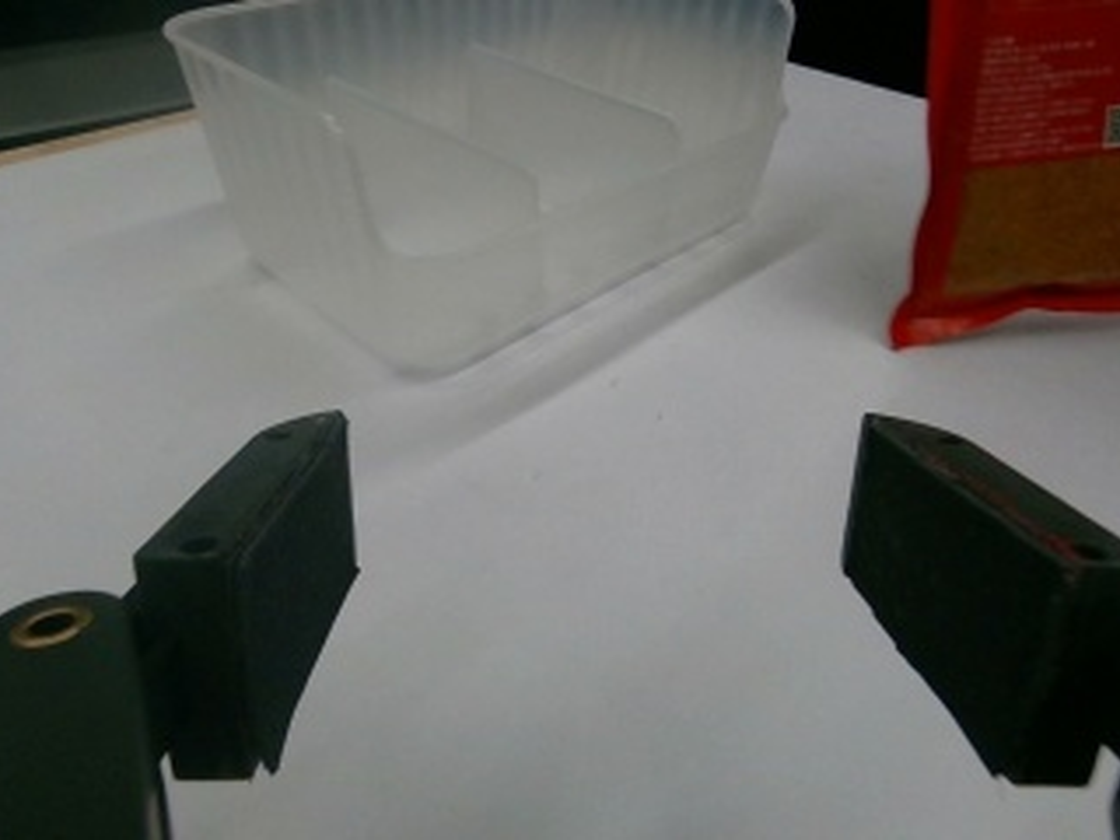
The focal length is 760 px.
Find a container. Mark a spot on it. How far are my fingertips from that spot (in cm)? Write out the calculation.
Where the fingertips would meet: at (593, 470), depth: about 11.4 cm
Container: at (488, 194), depth: about 27.3 cm
Ahead = object depth - fingertip depth = 27.3 - 11.4 = 15.9 cm
Right of the fingertips: about -2.4 cm
Down from the fingertips: about -8.9 cm
Straight-line distance = sqrt(ahead^2 + right^2 + down^2) = sqrt(15.9^2 + (-2.4)^2 + (-8.9)^2) = 18.4 cm
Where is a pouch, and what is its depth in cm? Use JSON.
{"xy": [1090, 173], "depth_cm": 27.6}
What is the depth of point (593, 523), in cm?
22.4
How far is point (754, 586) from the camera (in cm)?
21.0
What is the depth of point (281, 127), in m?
0.231
